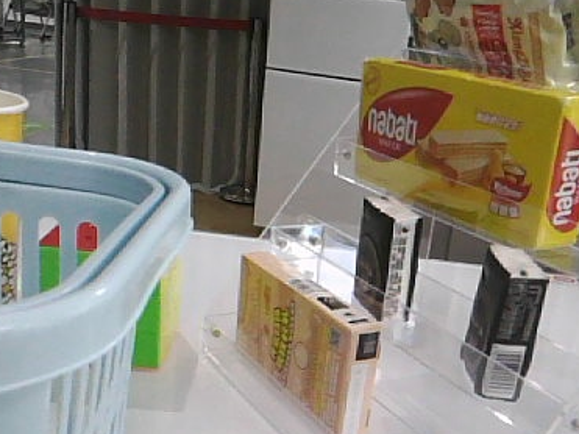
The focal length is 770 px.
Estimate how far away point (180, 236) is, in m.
0.324
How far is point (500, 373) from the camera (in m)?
0.413
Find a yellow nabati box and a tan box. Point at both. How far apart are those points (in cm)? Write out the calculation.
Yellow nabati box: pixel (498, 153), depth ≈ 47.3 cm
Tan box: pixel (317, 344), depth ≈ 50.4 cm
Gap across the image ≈ 16.2 cm
Depth gap = 50.4 − 47.3 = 3.1 cm
Straight-line distance = √(gap across the image² + depth gap²) = √(16.2² + 3.1²) = 16.5 cm
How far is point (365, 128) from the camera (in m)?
0.585
